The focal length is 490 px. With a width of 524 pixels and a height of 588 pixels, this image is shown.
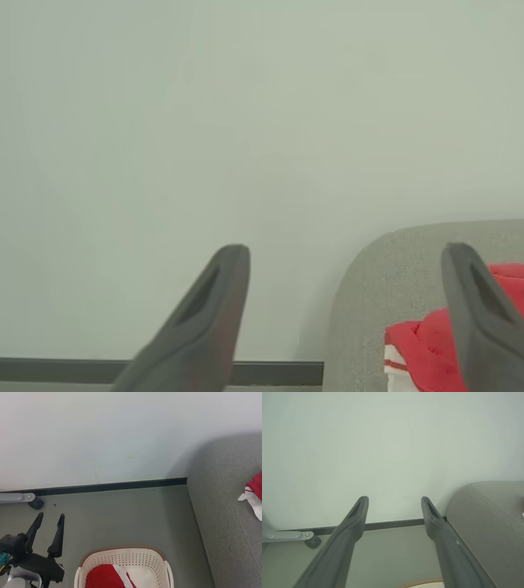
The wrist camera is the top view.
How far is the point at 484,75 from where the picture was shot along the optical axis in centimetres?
46.8

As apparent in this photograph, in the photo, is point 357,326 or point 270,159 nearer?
point 357,326

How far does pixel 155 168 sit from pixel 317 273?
0.764 feet

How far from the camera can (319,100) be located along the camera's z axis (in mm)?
525

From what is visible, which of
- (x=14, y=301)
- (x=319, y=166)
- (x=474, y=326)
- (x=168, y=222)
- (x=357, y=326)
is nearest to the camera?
(x=474, y=326)

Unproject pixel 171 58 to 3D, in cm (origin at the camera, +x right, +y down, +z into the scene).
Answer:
(-8.8, -14.0, 54.3)

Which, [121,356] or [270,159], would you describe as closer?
[270,159]

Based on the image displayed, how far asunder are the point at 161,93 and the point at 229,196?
0.436 ft

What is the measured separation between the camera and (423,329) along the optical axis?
265 mm

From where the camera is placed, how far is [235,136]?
56.6 cm

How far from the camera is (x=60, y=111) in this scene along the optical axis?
1.978 feet

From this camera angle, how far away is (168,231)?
2.123ft

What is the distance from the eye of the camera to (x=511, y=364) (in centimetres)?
7.0

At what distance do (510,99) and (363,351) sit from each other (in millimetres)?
303

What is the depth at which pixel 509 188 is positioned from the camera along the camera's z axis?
1.682ft

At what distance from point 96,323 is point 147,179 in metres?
0.267

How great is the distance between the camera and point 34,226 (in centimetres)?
68.8

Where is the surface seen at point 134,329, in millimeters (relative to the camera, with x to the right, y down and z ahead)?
(-181, 196, 743)

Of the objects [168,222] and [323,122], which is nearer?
[323,122]

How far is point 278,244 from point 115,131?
0.224 meters

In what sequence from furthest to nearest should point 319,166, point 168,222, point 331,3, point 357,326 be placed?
point 168,222, point 319,166, point 331,3, point 357,326

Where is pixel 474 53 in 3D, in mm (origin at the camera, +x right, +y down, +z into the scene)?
(207, -142, 462)

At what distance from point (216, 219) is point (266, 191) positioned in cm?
7.9
